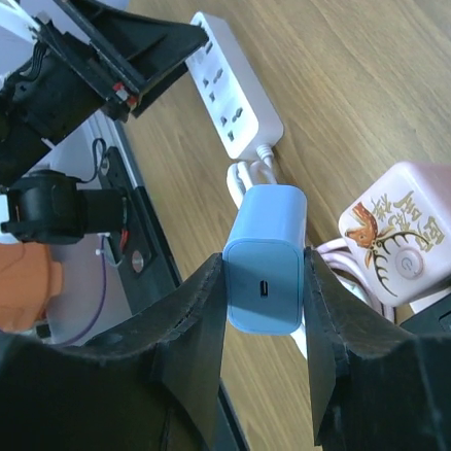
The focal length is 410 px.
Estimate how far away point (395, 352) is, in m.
0.04
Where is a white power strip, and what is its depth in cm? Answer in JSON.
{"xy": [248, 124], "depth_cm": 35.4}
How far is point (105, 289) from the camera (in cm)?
58.9
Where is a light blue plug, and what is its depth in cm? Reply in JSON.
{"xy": [264, 250], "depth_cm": 13.2}
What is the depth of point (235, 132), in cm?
36.5
